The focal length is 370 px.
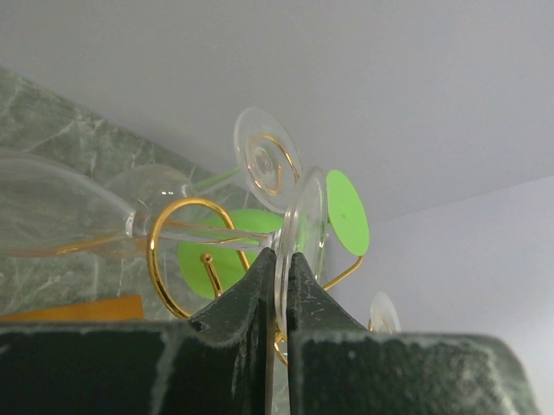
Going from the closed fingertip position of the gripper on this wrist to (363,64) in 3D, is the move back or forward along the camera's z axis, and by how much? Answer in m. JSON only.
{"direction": "forward", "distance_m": 0.341}

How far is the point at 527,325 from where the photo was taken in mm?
745

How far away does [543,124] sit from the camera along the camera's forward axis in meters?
0.623

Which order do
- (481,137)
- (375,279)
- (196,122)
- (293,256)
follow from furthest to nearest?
1. (375,279)
2. (481,137)
3. (196,122)
4. (293,256)

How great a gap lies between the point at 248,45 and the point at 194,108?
0.143 metres

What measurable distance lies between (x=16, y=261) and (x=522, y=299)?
0.890 meters

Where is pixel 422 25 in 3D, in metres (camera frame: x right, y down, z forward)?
(0.175, -0.218, 0.436)

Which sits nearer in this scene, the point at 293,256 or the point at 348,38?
the point at 293,256

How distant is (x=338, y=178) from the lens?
1.026 ft

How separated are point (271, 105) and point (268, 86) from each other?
4.0cm

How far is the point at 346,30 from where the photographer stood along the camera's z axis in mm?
442

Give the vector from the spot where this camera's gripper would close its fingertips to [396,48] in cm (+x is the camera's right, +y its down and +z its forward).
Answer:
(15.0, -22.1, 31.8)

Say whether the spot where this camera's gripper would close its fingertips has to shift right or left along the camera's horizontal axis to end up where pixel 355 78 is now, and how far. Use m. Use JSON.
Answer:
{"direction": "right", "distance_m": 0.106}

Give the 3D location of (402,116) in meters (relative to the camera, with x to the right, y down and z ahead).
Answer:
(0.205, -0.148, 0.595)

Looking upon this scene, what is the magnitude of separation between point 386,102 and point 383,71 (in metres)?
0.067

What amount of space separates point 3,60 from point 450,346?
0.576m

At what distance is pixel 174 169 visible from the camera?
2.002ft

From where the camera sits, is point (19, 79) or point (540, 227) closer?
point (19, 79)

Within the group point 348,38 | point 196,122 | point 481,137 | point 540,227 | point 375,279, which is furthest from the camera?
point 375,279

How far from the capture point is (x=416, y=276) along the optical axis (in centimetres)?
91.1

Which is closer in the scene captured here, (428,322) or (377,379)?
(377,379)

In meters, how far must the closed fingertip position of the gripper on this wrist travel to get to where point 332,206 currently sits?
0.147

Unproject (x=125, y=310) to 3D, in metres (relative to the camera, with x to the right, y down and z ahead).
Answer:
(-0.190, 0.130, 0.478)

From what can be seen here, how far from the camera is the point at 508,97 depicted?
55.8 centimetres

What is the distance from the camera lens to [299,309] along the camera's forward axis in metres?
0.084

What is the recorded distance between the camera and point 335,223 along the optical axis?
0.285 meters

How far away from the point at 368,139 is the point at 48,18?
0.479 meters
